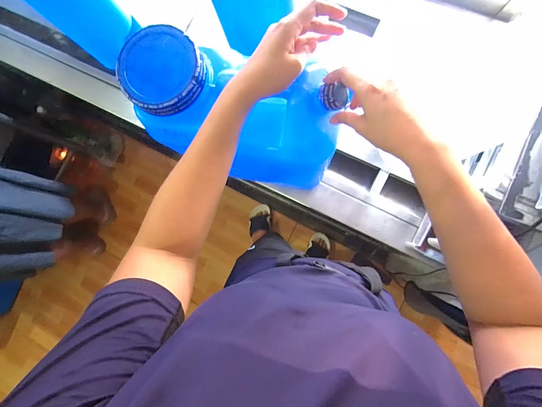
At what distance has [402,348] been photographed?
216 mm

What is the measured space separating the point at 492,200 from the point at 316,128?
361mm

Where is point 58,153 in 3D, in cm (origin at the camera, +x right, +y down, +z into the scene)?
(-111.8, -26.3, 147.0)

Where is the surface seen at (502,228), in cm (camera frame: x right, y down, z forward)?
(23.7, 2.5, 28.5)

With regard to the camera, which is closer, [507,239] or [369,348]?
[369,348]

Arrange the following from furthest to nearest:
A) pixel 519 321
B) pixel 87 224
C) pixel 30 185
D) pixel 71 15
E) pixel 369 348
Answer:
pixel 87 224 > pixel 30 185 > pixel 71 15 > pixel 519 321 > pixel 369 348

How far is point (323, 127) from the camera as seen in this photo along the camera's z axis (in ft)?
1.286

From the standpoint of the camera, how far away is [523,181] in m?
0.483

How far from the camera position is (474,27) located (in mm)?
678

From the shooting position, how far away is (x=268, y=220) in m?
1.355

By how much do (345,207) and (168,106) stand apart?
0.527m

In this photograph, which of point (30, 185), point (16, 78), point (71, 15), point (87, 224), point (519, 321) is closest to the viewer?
point (519, 321)

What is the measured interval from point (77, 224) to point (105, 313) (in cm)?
147.0

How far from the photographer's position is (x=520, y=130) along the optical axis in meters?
0.510

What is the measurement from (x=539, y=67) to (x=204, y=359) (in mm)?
842

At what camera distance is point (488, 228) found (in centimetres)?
28.0

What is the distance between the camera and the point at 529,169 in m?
0.482

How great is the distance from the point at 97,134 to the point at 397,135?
1.501 m

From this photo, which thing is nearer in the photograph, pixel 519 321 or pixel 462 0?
pixel 519 321

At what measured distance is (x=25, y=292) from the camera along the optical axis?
4.897 ft

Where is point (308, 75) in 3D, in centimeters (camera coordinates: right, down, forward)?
(4.9, -17.0, 37.0)

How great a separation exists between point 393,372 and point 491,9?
0.886m

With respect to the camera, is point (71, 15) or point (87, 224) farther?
point (87, 224)
